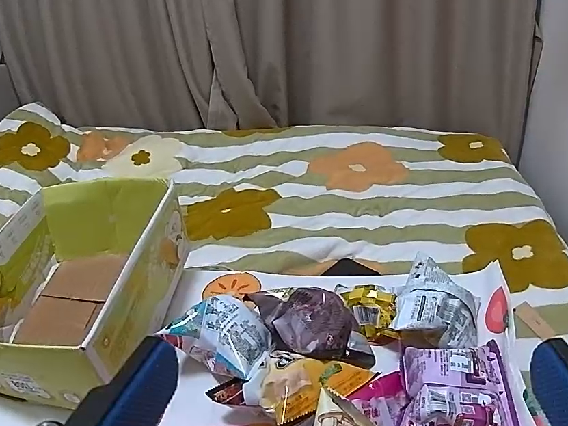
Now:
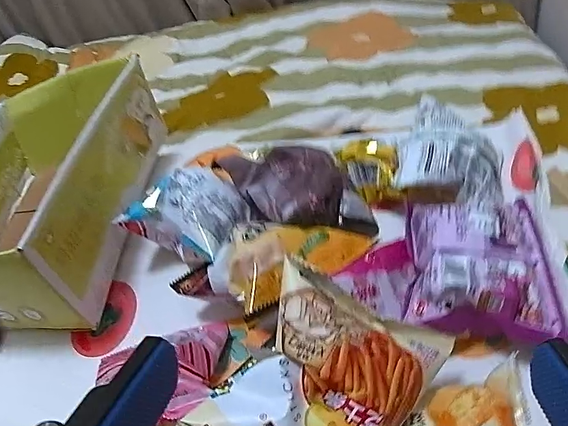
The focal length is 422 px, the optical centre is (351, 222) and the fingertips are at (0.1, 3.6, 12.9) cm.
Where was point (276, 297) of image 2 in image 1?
[304, 413]
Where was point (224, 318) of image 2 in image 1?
[248, 423]
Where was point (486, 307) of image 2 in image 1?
out of view
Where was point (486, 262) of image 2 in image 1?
[462, 393]
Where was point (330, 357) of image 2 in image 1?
out of view
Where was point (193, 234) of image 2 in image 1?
[227, 354]
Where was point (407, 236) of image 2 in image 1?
[400, 370]
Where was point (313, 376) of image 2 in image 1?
out of view
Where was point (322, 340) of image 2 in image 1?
out of view
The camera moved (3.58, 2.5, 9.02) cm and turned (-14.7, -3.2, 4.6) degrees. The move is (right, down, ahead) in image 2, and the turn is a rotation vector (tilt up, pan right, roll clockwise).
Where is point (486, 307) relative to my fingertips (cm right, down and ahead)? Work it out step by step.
Match in image 1: out of view, so can't triangulate
Depth ≈ 26.0 cm
Right of the camera ≈ 8.7 cm
Down from the camera ≈ 5.5 cm
Offset = (right, down, depth) - fingertips = (8.7, 5.5, 26.0) - (0.1, 3.6, 12.9) = (8.6, 1.9, 13.1) cm
Between the fingers? no
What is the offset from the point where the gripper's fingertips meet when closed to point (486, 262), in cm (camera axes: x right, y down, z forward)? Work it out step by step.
Match in image 1: (462, 393)
Lens distortion: too large to triangulate
Depth ≈ 27.2 cm
Right of the camera ≈ 9.0 cm
Down from the camera ≈ 2.7 cm
Offset = (right, down, depth) - fingertips = (9.0, 2.7, 27.2) - (0.1, 3.6, 12.9) = (8.9, -0.9, 14.3) cm
Between the fingers? no
